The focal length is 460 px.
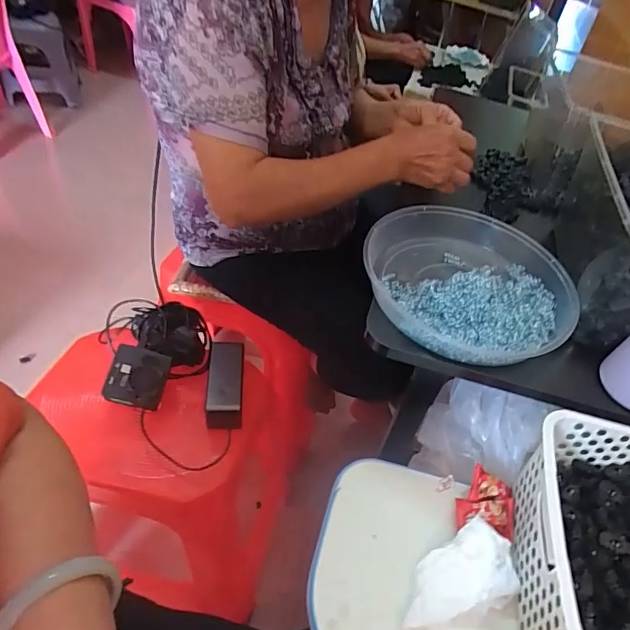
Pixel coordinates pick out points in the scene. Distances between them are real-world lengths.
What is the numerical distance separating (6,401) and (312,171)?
1.330 feet

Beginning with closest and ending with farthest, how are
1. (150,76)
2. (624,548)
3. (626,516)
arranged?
(624,548) < (626,516) < (150,76)

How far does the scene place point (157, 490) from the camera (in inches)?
24.62

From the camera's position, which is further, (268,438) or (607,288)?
(268,438)

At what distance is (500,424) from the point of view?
0.475 meters

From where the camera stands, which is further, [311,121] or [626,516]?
[311,121]

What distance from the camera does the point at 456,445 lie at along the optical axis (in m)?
0.501

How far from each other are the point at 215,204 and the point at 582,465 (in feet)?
1.672

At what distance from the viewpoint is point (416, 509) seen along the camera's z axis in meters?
0.434

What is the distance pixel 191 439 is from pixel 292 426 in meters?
0.395

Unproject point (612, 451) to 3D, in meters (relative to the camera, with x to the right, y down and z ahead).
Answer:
(0.288, 0.132, 0.406)

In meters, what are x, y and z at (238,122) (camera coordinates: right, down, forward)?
(-0.085, -0.221, 0.581)

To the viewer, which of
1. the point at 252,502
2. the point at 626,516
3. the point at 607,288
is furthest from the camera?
the point at 252,502

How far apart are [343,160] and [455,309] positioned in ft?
0.846

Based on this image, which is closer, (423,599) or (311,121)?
(423,599)

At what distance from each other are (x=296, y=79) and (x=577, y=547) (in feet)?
2.218

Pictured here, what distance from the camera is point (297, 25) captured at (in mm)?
680

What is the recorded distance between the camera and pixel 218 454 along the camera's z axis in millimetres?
657

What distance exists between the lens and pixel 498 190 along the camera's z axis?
0.728 meters

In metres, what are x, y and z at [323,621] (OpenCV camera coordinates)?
(0.008, 0.251, 0.355)

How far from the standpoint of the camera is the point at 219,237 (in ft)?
2.558

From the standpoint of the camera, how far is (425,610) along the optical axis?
1.150 feet

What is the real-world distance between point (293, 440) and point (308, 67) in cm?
72.6
